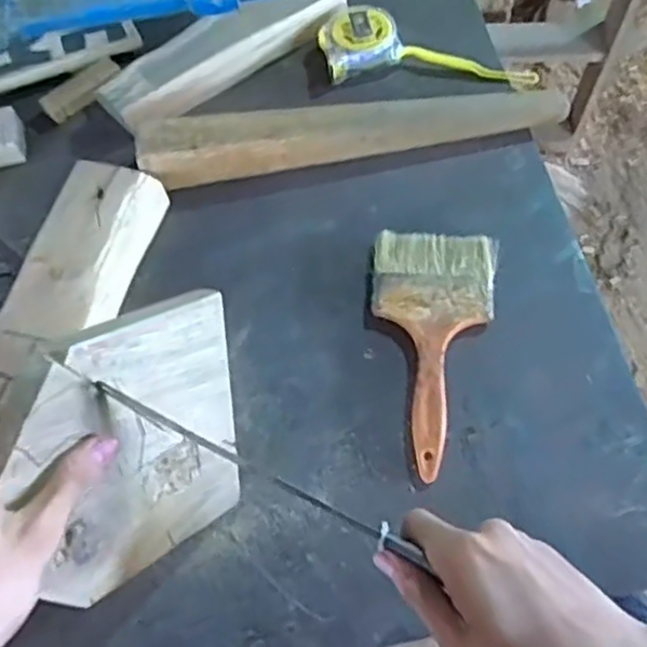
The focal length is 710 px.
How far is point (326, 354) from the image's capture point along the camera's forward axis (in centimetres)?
53.3

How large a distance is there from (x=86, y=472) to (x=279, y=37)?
440 mm

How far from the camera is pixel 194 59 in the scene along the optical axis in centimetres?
62.0

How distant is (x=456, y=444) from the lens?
0.496 meters

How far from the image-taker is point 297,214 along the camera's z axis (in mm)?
585

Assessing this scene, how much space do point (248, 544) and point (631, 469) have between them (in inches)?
10.22

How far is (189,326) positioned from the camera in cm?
42.6

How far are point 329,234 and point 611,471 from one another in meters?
0.272

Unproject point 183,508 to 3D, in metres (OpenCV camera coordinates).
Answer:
(-0.086, 0.112, 0.440)

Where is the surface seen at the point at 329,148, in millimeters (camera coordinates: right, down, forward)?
(5, -148, 591)

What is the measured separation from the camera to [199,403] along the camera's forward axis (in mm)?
440

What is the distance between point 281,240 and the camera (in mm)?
575

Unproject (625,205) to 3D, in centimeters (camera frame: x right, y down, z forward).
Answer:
(64.1, -25.0, 148.4)

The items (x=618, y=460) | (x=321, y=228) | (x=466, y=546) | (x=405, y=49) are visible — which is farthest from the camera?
(x=405, y=49)

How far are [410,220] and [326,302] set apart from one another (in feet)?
0.329

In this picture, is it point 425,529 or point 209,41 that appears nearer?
point 425,529

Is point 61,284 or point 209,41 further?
point 209,41

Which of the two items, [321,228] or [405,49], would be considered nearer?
[321,228]

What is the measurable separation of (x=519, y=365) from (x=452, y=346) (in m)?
0.051

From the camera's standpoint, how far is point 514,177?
59.0cm

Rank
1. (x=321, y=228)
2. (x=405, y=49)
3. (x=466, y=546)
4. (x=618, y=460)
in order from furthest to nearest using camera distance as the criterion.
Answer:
(x=405, y=49)
(x=321, y=228)
(x=618, y=460)
(x=466, y=546)

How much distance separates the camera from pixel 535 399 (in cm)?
50.9

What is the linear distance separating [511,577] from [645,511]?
15.8cm
